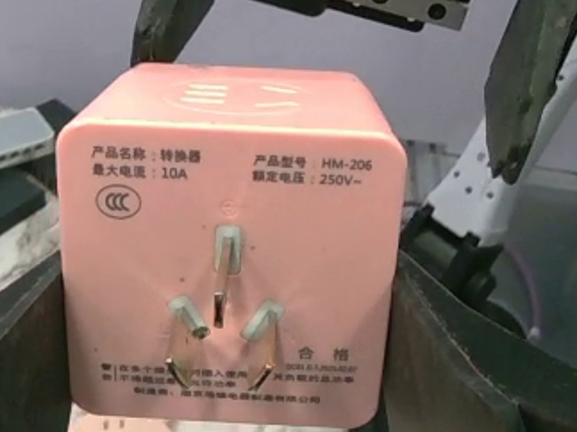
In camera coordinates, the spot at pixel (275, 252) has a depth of 12 cm.
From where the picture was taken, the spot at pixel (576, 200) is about 91 cm away.
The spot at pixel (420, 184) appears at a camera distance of 89 cm.
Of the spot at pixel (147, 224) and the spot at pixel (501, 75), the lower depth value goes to the spot at pixel (147, 224).
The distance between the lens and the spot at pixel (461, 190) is 60 cm.
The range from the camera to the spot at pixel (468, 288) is 61 cm.
